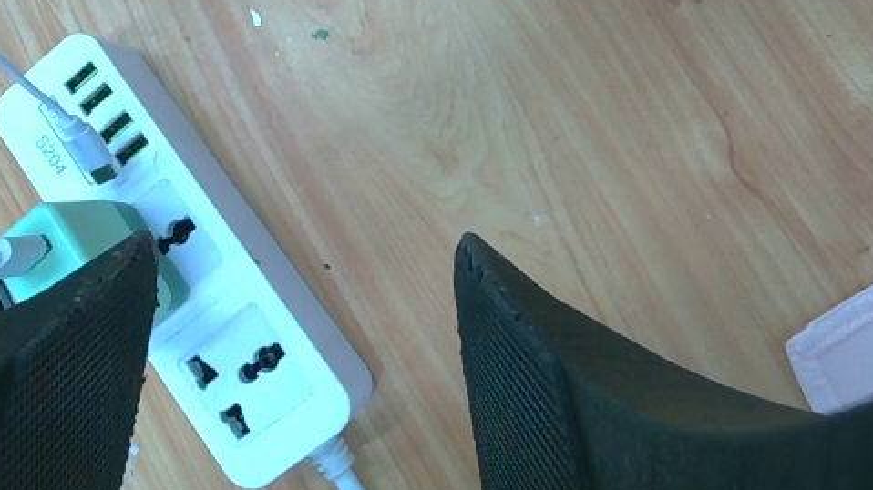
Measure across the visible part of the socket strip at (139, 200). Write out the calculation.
Real size: about 15.7 cm
Edges: (40, 61), (316, 448)
Apparent size = sqrt((316 - 40)^2 + (448 - 61)^2) = 475 px
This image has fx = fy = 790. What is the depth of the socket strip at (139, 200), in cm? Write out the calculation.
Depth = focal length * real size / apparent size = 790 * 15.7 / 475 = 26.1 cm
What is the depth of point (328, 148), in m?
0.275
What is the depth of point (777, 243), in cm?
24.0
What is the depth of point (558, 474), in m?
0.077
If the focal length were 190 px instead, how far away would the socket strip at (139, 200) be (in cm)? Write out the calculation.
Depth = focal length * real size / apparent size = 190 * 15.7 / 475 = 6.3 cm
